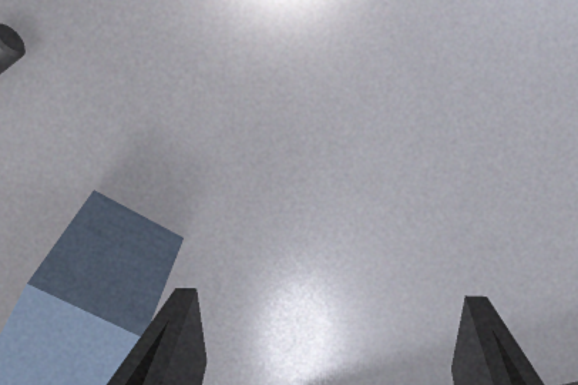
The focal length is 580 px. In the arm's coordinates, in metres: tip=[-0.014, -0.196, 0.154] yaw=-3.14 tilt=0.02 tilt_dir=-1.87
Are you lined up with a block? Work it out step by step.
Block: pixel (60, 345)
Going straight down, the gripper lands at: (332, 124)
Gap right in the image ≈ -0.065 m
Gap up in the image ≈ -0.042 m
Image right, in the arm's axes = (cos(yaw), sin(yaw)) = (cos(-3.14), sin(-3.14)) = (-1.000, -0.002)
Image up, in the arm's axes = (-sin(yaw), cos(yaw)) = (0.002, -1.000)
Move = gap right × image right + gap up × image up = -0.065 × (-1.000, -0.002) + (-0.042) × (0.002, -1.000) = (0.065, 0.042) m
Target = tip + move = (-0.014, -0.196) + (0.065, 0.042) = (0.051, -0.154) m
Length of the move = √(0.065² + 0.042²) = 0.077 m
Lined up (within 0.02 m)? 0.077 ≥ 0.02, so no
